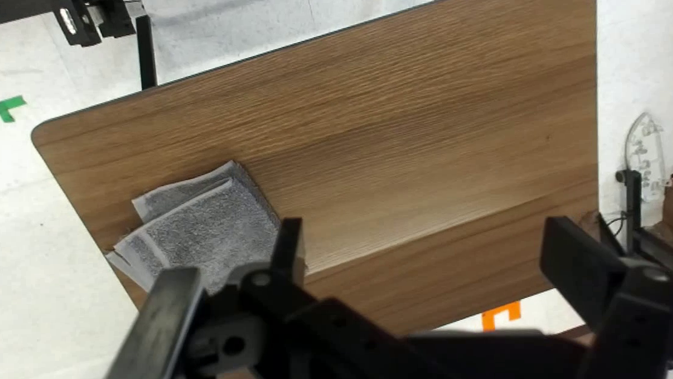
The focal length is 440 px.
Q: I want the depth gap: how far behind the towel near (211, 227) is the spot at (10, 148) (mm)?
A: About 564 mm further away.
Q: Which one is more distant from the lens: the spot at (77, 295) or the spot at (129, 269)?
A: the spot at (77, 295)
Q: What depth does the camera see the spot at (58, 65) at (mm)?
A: Roughly 1001 mm from the viewpoint.
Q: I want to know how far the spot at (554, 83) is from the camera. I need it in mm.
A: Around 501 mm.
